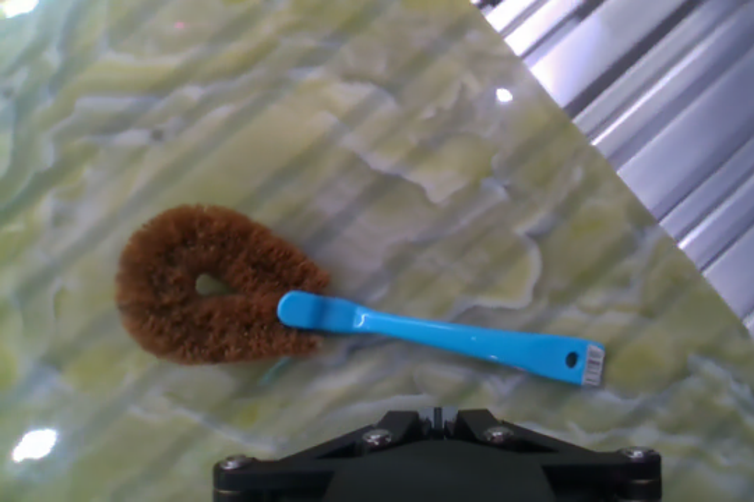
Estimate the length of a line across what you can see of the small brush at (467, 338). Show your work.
Actual size ≈ 18.2 cm
Edges: (280, 301), (602, 366)
Size in pixels = sqrt((602 - 280)^2 + (366 - 301)^2) = 328 px
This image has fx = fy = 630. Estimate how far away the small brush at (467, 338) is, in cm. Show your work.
Distance = focal length * actual size / size in pixels = 630 * 18.2 / 328 = 35.0 cm
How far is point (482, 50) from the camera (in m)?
0.371
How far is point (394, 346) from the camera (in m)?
0.360
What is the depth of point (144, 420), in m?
0.347
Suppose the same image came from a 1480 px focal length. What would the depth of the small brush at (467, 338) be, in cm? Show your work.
Distance = focal length * actual size / size in pixels = 1480 * 18.2 / 328 = 82.1 cm
